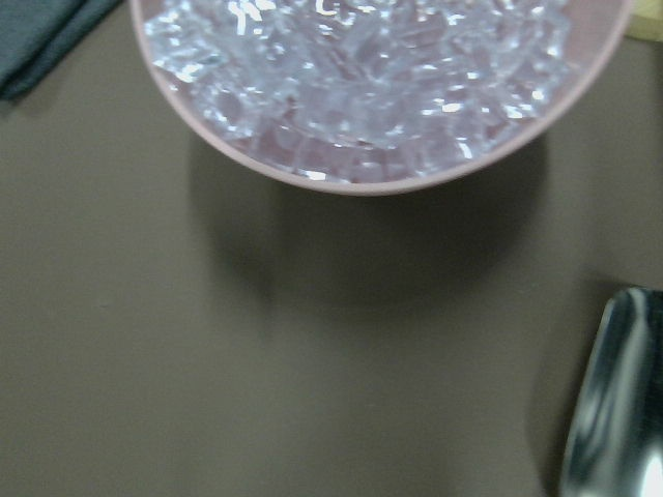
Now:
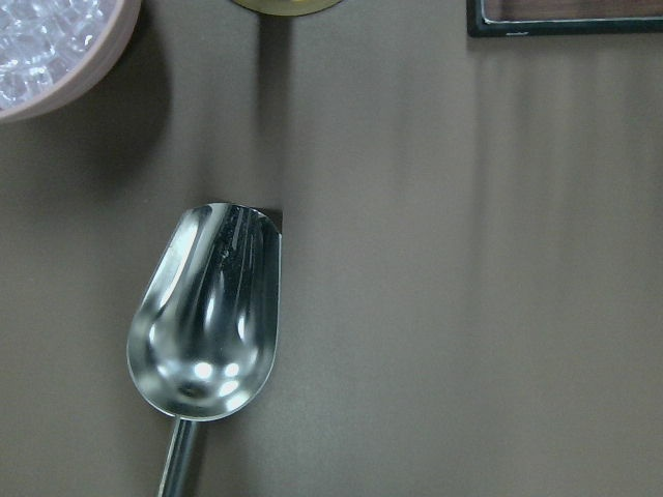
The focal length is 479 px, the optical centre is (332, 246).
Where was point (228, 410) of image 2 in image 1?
out of view
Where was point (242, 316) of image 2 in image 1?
out of view
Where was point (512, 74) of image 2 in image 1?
out of view
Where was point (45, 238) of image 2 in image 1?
[422, 355]
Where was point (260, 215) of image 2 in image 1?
out of view
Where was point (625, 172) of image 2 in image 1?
out of view
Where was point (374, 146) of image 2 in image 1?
out of view
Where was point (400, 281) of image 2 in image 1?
out of view
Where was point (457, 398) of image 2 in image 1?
out of view
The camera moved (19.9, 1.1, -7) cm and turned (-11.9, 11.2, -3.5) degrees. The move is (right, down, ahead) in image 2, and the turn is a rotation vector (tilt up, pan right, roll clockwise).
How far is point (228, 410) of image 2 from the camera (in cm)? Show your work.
Match in image 1: out of view, so can't triangulate
Depth by eye: about 31.6 cm
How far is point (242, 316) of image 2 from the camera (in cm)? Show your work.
Match in image 1: out of view, so can't triangulate
Depth by eye: about 32.9 cm
